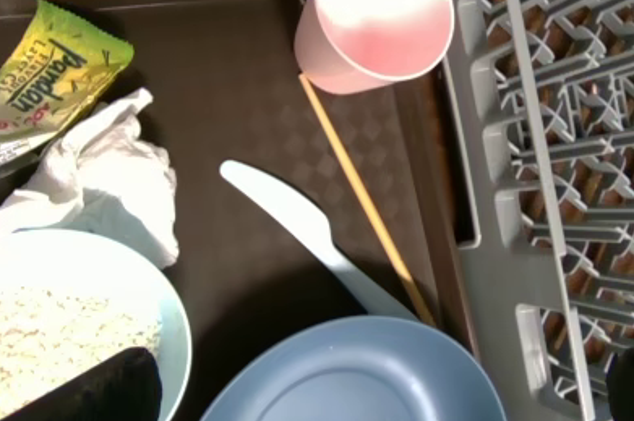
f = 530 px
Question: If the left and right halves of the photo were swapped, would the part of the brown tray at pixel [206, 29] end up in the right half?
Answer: yes

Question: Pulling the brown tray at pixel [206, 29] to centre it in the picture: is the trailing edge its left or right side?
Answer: left

